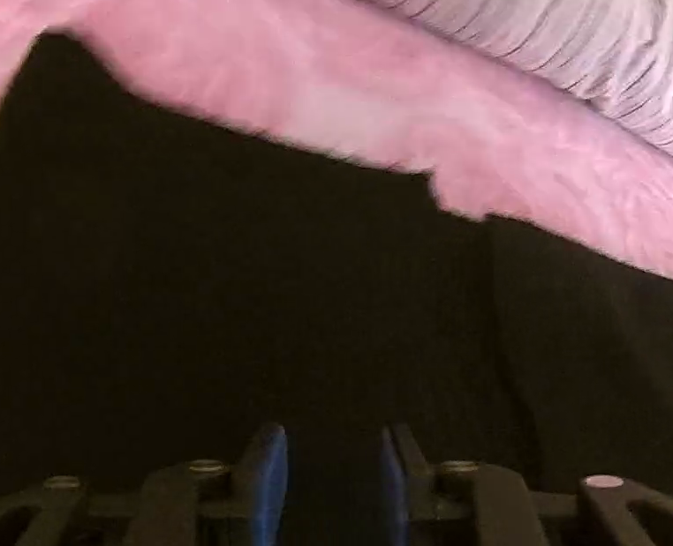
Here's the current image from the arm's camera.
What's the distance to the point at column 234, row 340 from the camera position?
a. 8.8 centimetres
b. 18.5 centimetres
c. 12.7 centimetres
b
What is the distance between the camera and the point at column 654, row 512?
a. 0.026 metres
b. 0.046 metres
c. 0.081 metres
c
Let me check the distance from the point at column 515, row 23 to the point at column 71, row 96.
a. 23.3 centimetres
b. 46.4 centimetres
a
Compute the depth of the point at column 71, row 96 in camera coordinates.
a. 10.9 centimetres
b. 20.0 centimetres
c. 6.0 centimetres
b
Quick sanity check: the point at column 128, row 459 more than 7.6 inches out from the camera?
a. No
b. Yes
a
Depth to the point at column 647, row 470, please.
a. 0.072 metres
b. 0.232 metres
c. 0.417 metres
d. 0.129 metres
b
